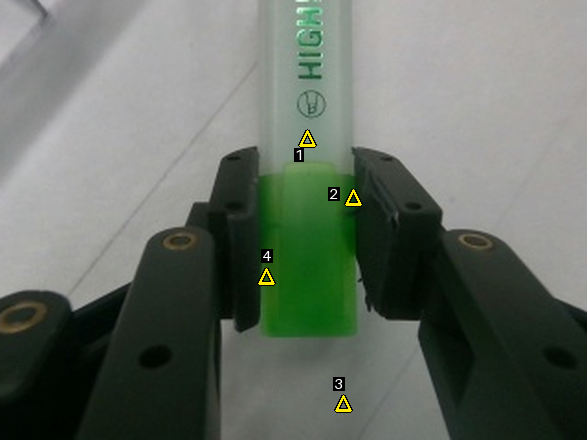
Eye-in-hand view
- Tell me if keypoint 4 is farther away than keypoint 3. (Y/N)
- N
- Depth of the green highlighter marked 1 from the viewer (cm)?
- 9.2 cm
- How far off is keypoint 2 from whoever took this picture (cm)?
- 9.3 cm
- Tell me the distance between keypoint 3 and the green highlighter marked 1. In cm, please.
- 7.7 cm
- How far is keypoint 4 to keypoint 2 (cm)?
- 2.7 cm
